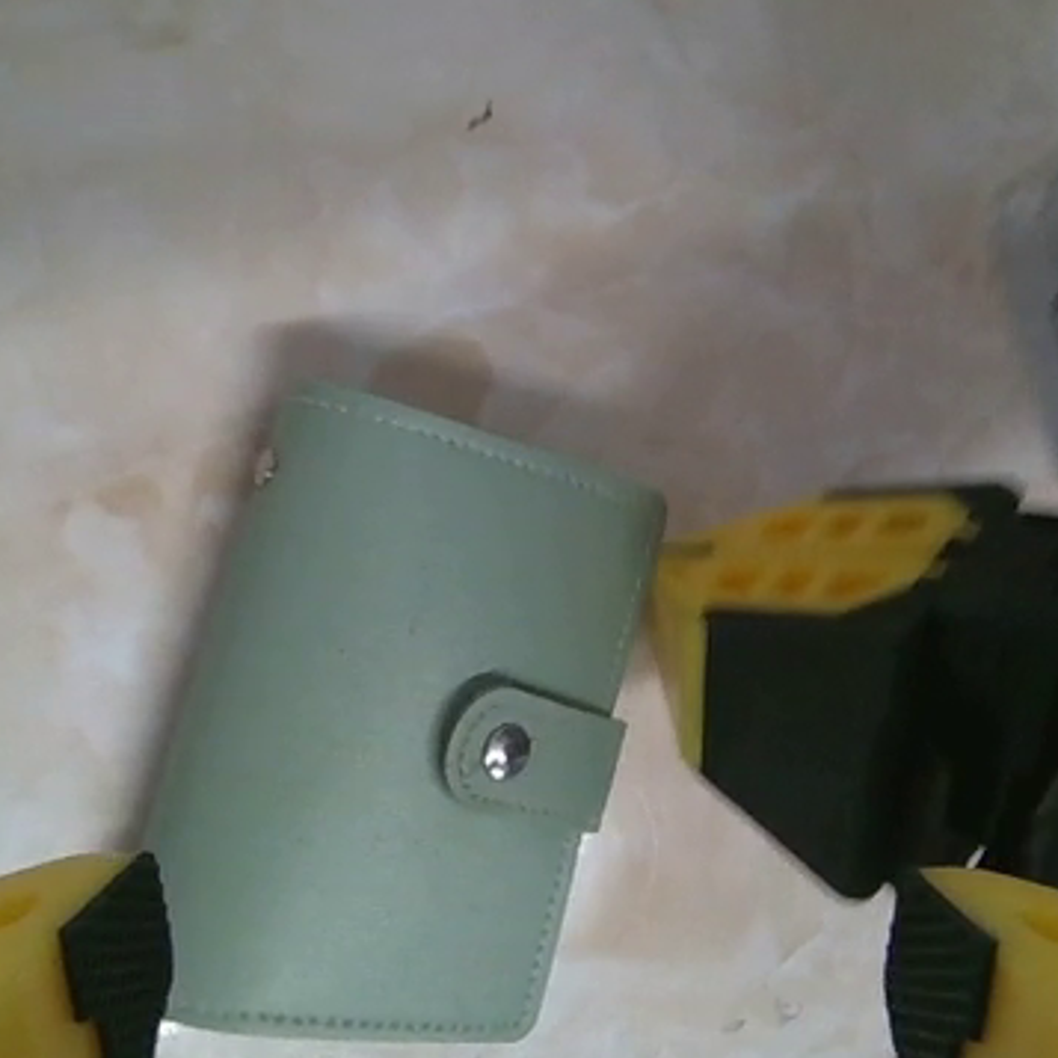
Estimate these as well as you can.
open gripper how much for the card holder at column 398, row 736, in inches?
About 3.1 in.
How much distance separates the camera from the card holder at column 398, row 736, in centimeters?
About 19.5 cm.
